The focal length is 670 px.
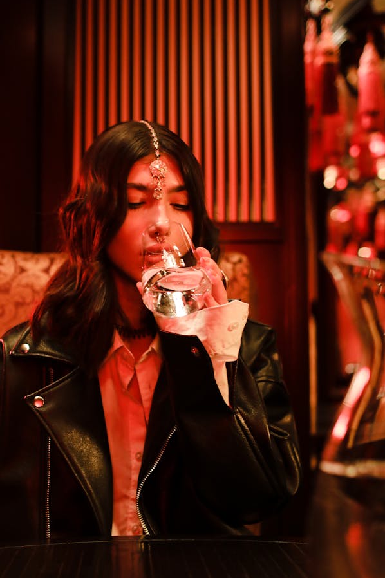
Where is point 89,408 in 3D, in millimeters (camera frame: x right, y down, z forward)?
(-225, 259, 1472)

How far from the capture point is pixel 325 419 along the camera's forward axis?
548 cm

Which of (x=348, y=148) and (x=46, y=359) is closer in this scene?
(x=46, y=359)

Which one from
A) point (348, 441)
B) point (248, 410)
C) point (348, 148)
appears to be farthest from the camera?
point (348, 148)

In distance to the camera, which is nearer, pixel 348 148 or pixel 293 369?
pixel 293 369

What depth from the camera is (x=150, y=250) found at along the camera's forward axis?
4.22 ft

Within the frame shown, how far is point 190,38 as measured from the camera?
2.65 metres

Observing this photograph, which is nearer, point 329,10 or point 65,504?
point 65,504

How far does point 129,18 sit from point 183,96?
0.39 metres

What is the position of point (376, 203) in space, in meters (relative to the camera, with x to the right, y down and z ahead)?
(3.10, -1.44, 11.37)

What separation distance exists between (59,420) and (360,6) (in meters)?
5.00

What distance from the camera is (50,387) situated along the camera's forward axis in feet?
4.72

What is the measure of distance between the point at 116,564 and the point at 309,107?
4.80 m

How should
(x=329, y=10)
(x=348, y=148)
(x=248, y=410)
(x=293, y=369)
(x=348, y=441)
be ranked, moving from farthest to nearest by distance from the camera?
1. (x=348, y=148)
2. (x=329, y=10)
3. (x=293, y=369)
4. (x=248, y=410)
5. (x=348, y=441)

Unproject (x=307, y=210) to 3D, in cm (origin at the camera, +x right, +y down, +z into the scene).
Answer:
(43, -29, 250)

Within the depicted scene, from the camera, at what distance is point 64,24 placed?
254 centimetres

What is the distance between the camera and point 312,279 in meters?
3.96

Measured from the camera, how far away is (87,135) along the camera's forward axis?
263cm

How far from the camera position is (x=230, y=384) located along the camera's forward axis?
1371 millimetres

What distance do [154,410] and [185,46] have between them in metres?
1.68

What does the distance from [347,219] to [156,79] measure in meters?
9.53

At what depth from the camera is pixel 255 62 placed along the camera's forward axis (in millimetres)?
2571

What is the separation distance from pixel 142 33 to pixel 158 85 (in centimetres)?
22
